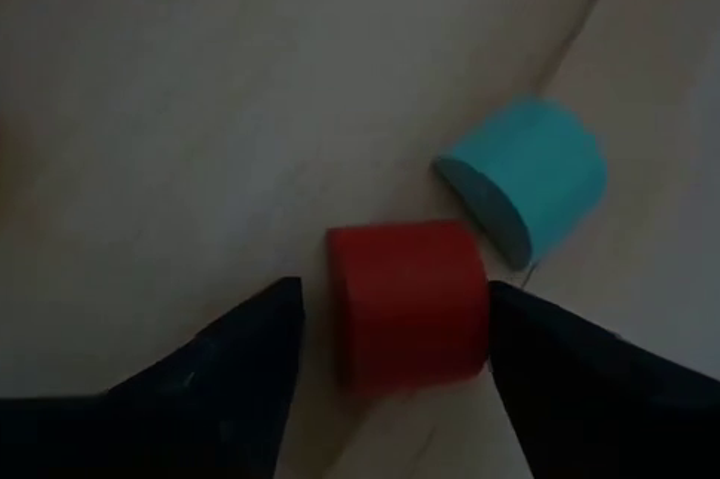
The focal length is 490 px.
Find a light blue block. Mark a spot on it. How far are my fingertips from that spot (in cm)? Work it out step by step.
Where the fingertips would meet: at (397, 297), depth ≈ 10.9 cm
Light blue block: at (521, 168), depth ≈ 11.3 cm
Ahead = object depth − fingertip depth = 11.3 − 10.9 = 0.4 cm
Right of the fingertips ≈ 3.0 cm
Down from the fingertips ≈ -3.0 cm
Distance = √(ahead² + right² + down²) = √(0.4² + 3.0² + (-3.0)²) = 4.3 cm
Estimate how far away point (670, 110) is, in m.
0.150
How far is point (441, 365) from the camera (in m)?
0.099
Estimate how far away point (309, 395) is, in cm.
10.8
